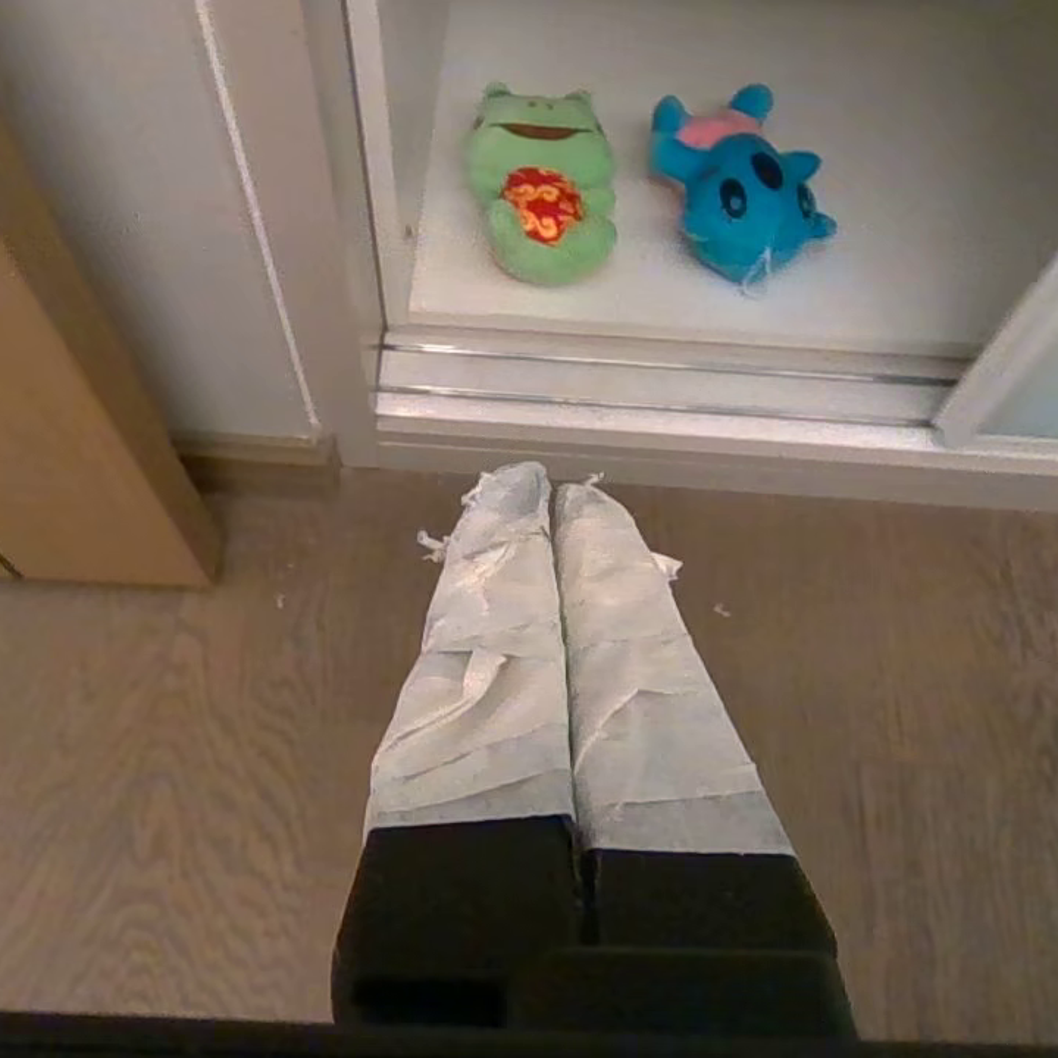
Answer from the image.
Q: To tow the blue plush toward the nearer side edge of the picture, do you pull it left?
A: no
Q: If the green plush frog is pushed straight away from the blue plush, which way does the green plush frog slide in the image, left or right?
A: left
